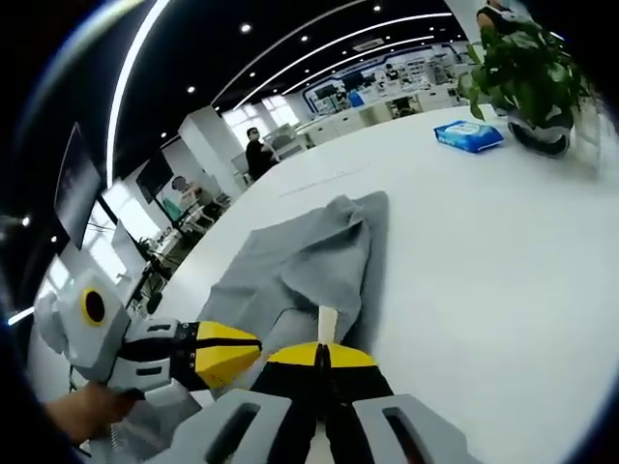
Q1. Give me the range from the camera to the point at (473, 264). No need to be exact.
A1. about 17 cm

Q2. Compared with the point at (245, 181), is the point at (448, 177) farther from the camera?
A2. no

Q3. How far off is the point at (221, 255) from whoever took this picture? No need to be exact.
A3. about 53 cm

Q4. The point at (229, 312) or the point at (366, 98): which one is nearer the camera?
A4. the point at (229, 312)

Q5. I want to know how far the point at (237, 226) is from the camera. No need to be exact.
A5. about 66 cm

